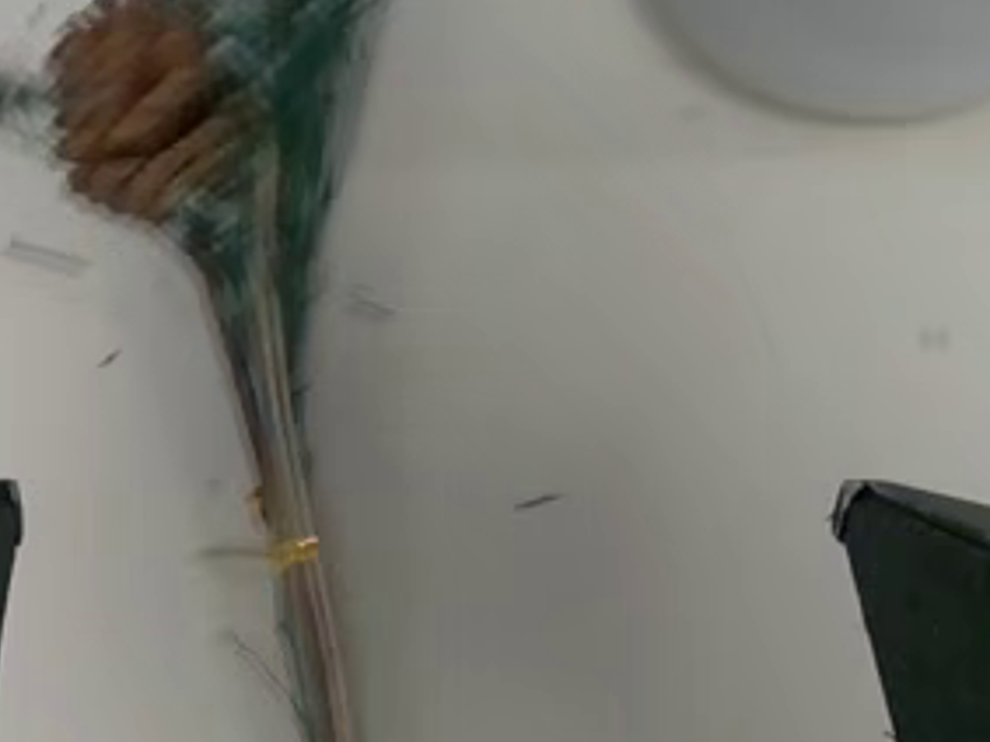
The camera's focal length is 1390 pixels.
Q: From this photo, how wide is the pine cone at (145, 117)? Tell me briefly.
A: That'd be about 1.0 inches.
Q: How far away does the pine cone at (145, 117) sit from the point where this was shot? Tell me briefly.
A: Looks like 8.5 inches.
